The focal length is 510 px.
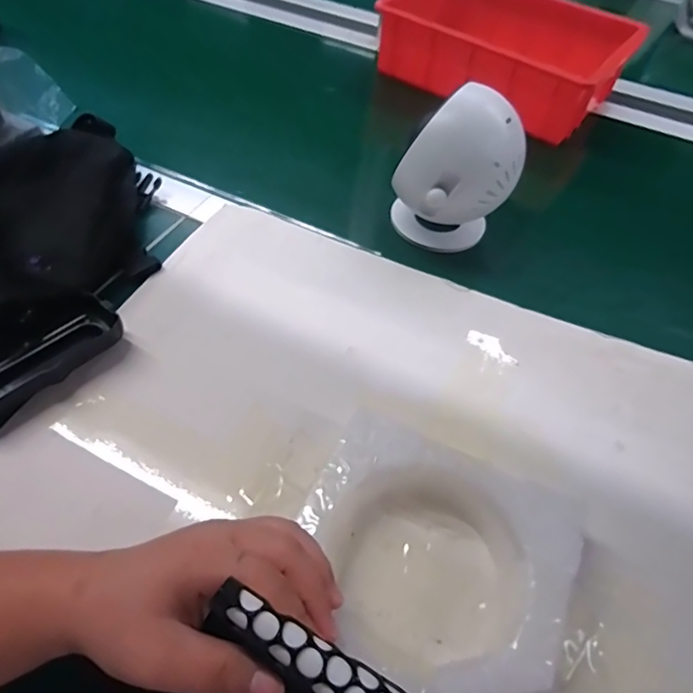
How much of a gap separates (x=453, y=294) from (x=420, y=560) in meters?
0.221

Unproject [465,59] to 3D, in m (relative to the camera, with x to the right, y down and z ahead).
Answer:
(0.140, -0.337, 0.589)

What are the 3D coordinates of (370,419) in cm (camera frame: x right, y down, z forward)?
(1.5, 4.6, 32.3)

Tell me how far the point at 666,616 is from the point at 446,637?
5.20 inches

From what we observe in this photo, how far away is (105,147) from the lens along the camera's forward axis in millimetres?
462

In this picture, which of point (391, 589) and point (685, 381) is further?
point (685, 381)

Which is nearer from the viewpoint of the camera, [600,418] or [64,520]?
[64,520]

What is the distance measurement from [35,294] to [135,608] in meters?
0.260

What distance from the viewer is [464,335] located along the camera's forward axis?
1.350 feet

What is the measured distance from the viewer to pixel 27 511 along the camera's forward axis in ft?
1.006

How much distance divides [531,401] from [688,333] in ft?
0.568

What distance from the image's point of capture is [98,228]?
401 millimetres

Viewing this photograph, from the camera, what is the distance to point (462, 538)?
32.0 cm

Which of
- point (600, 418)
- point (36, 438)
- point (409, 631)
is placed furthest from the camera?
point (600, 418)

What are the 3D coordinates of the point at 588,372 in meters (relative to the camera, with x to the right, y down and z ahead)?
(0.189, 0.020, 0.397)

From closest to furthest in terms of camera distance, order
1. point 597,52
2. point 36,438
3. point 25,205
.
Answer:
point 36,438, point 25,205, point 597,52

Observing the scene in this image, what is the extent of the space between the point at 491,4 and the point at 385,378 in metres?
0.612

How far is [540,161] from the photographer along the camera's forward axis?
27.35 inches

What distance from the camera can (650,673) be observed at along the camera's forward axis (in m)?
0.282

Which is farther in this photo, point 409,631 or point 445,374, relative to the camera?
point 445,374

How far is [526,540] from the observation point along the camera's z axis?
11.12 inches

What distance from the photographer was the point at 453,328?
41.5 centimetres
